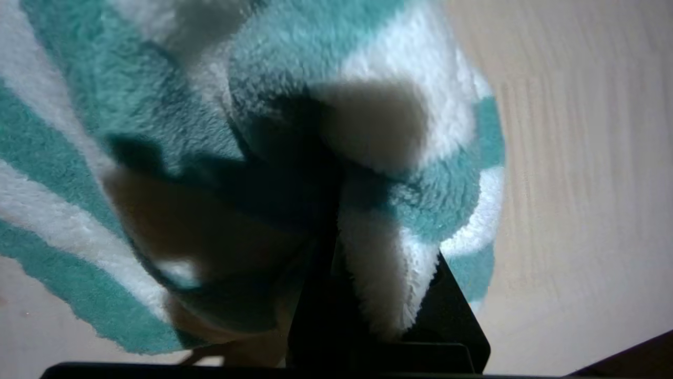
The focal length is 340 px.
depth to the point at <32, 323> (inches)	6
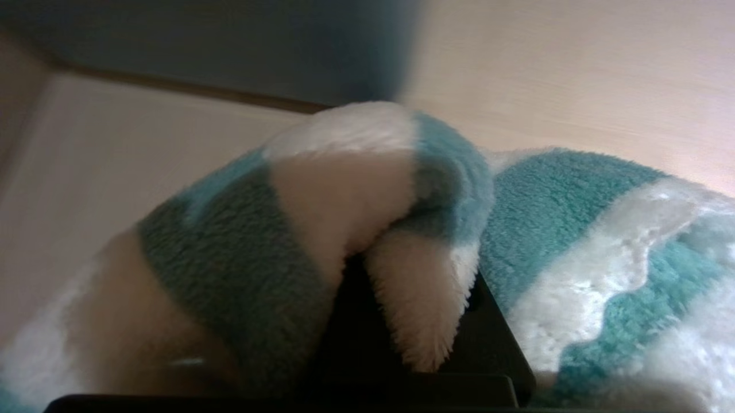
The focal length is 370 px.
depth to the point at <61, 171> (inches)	7
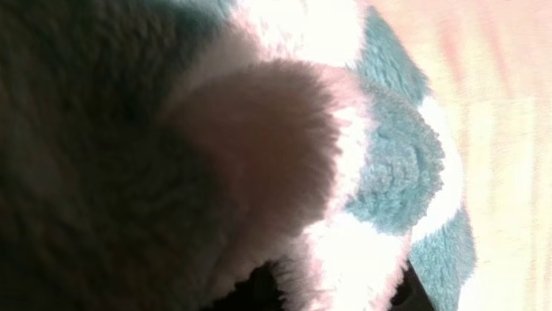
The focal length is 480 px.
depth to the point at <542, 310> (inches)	8
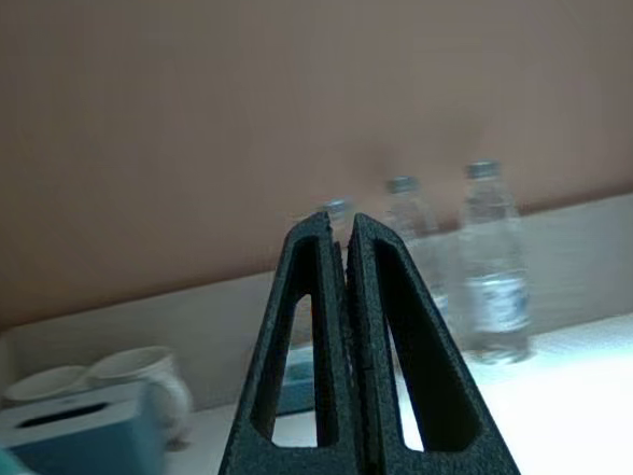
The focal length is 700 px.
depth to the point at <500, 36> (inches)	33
